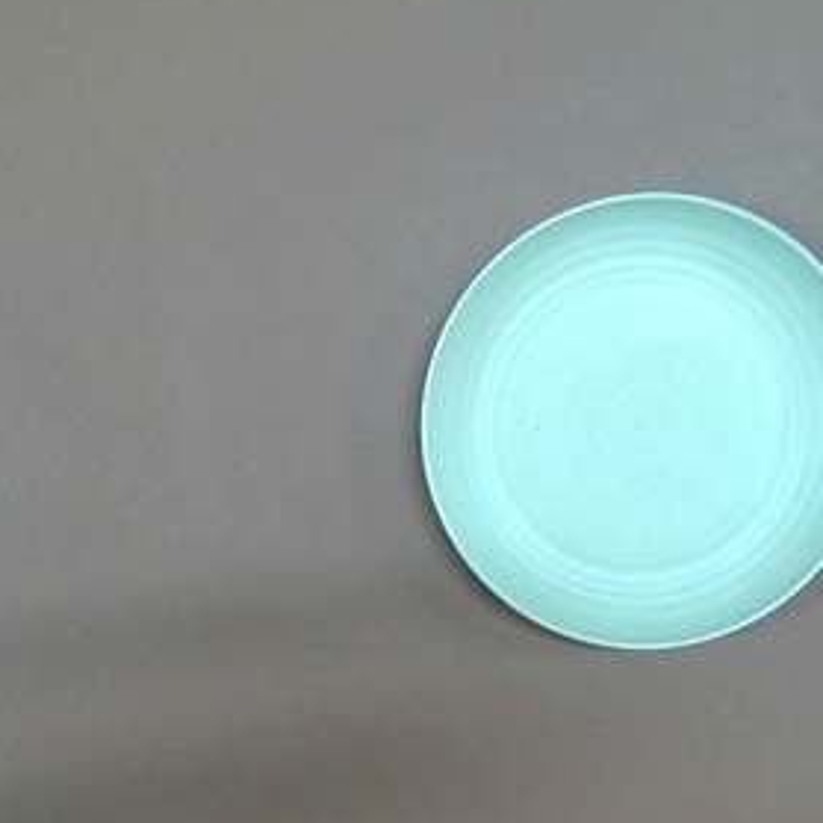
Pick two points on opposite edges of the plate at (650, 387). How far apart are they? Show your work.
Physical size ~ 22.8 cm
Edge pixels: (650, 193), (650, 647)
Size in the image = 647 - 193 = 454 px
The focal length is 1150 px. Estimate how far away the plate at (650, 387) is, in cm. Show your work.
Distance = focal length * physical size / size in the image = 1150 * 22.8 / 454 = 57.8 cm
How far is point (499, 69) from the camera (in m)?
0.574
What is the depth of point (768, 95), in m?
0.566
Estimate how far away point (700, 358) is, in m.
0.579
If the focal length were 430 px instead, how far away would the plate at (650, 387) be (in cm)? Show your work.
Distance = focal length * physical size / size in the image = 430 * 22.8 / 454 = 21.6 cm
